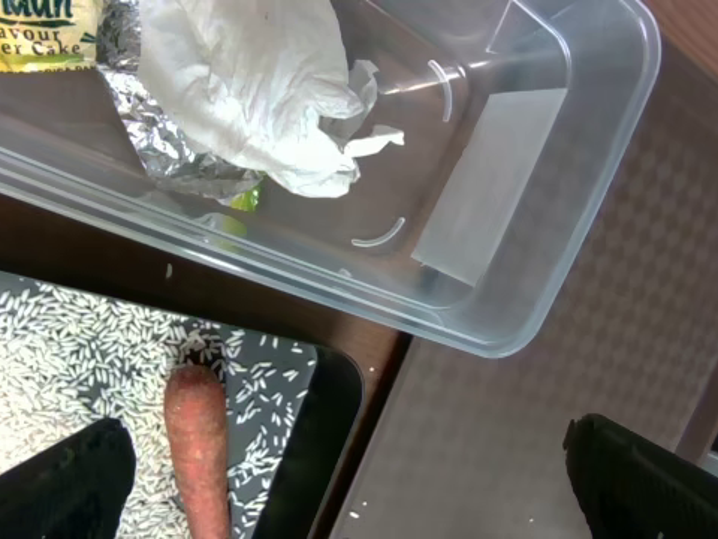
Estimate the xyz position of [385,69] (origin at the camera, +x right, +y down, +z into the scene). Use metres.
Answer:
(0.012, -0.096, 0.234)

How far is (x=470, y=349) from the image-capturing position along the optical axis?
0.560 ft

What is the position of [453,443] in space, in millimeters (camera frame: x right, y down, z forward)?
(60, 110, 307)

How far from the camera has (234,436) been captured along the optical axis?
248mm

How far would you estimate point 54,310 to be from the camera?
203 millimetres

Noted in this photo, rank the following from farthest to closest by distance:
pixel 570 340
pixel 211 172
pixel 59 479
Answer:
pixel 570 340
pixel 211 172
pixel 59 479

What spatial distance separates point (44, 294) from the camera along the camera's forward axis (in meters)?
0.200

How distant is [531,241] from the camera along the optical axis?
0.623 feet

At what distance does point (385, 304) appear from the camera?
15.9 cm

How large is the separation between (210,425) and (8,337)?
92 mm

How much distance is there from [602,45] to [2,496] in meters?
0.210

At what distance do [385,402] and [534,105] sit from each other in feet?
0.573

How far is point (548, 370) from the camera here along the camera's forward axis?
1.057 feet

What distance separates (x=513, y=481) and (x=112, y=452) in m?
0.312

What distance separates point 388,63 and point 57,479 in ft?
0.711

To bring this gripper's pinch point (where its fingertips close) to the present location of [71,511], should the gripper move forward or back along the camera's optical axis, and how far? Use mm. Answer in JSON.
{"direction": "back", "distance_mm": 19}

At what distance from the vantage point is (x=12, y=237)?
19.4 cm

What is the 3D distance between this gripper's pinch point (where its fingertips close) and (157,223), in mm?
74

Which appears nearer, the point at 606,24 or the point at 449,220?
the point at 606,24

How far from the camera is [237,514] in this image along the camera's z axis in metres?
0.259

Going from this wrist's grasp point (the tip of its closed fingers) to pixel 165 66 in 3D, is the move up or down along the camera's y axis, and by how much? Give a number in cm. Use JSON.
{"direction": "up", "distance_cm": 10.0}

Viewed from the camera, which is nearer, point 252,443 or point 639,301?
point 252,443

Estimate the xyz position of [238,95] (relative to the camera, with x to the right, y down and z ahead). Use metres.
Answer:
(-0.039, -0.056, 0.156)

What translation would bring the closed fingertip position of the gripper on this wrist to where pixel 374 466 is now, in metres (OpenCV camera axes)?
(0.013, 0.083, 0.193)

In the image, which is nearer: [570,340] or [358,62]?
[358,62]

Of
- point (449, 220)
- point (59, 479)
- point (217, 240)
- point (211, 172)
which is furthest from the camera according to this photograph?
point (449, 220)

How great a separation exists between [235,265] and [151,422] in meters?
0.139
